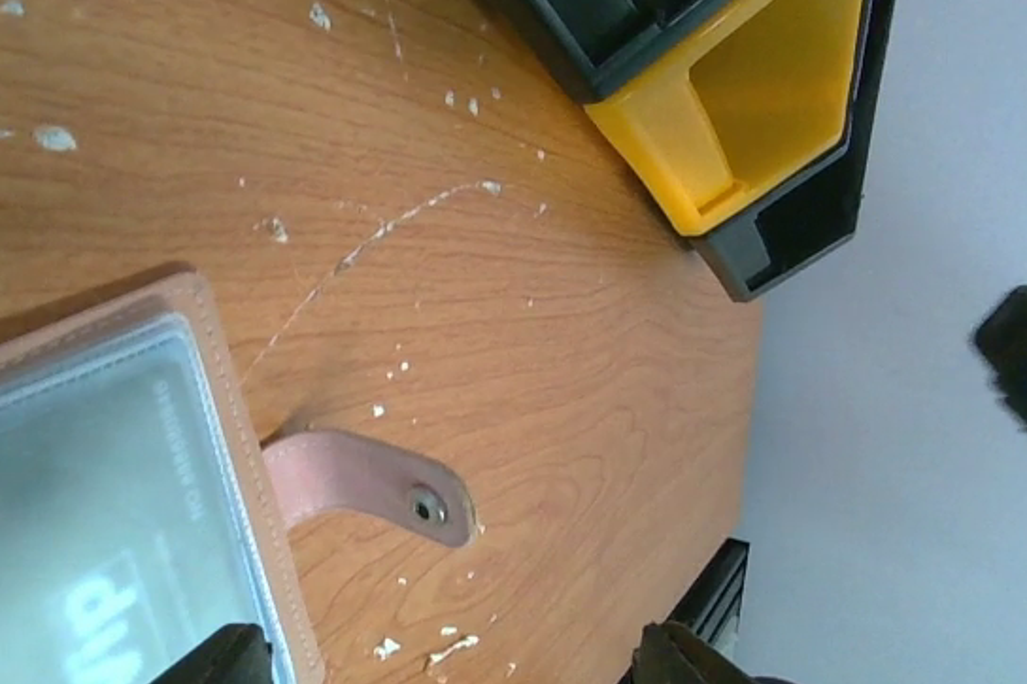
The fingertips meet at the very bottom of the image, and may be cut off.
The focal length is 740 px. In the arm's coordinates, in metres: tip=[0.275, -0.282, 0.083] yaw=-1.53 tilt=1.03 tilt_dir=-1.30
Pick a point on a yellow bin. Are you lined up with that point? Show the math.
Yellow bin: pixel (740, 104)
Spot straight below the gripper: (145, 558)
Offset right in the image ≈ 0.258 m
Offset up in the image ≈ 0.101 m
Image right, in the arm's axes = (cos(yaw), sin(yaw)) = (cos(-1.53), sin(-1.53)) = (0.041, -0.999)
Image up, in the arm's axes = (-sin(yaw), cos(yaw)) = (0.999, 0.041)
Move = offset right · image right + offset up · image up = 0.258 · (0.041, -0.999) + 0.101 · (0.999, 0.041) = (0.111, -0.254) m
Target = tip + move = (0.275, -0.282) + (0.111, -0.254) = (0.386, -0.536) m
Distance to move = √(0.111² + (-0.254)²) = 0.277 m
Lined up (within 0.02 m)? 0.277 ≥ 0.02, so no
